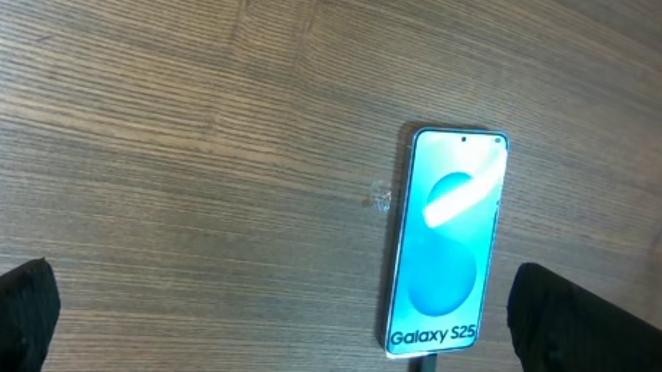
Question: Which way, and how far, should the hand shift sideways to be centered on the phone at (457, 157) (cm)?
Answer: Right by 10.2cm

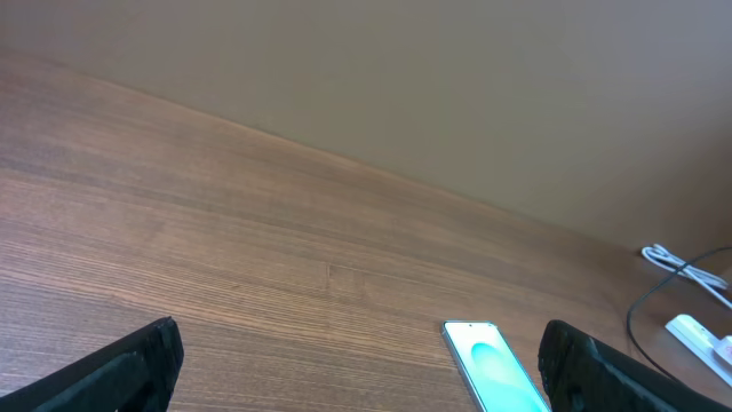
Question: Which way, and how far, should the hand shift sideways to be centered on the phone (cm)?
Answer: Right by 12.0cm

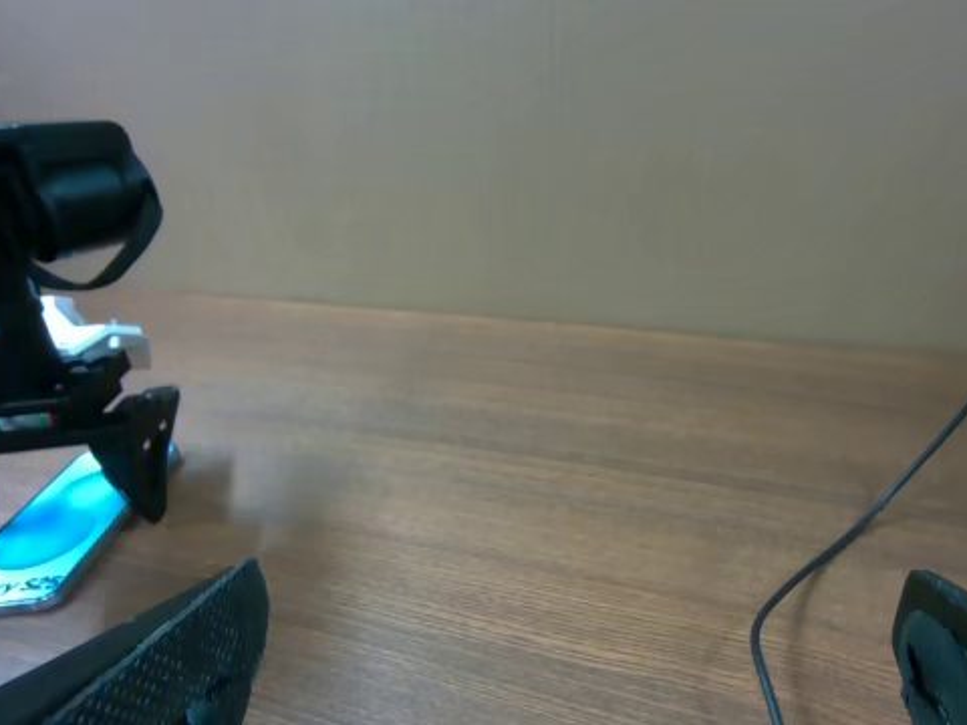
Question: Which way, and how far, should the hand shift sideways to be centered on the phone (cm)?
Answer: Left by 30.6cm

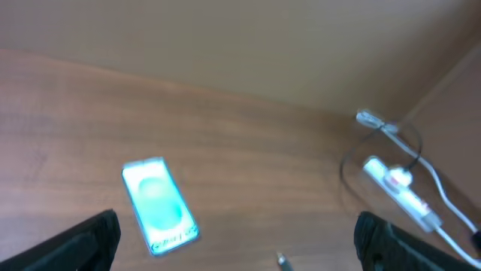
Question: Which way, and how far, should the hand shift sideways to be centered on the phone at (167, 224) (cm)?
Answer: Left by 10.0cm

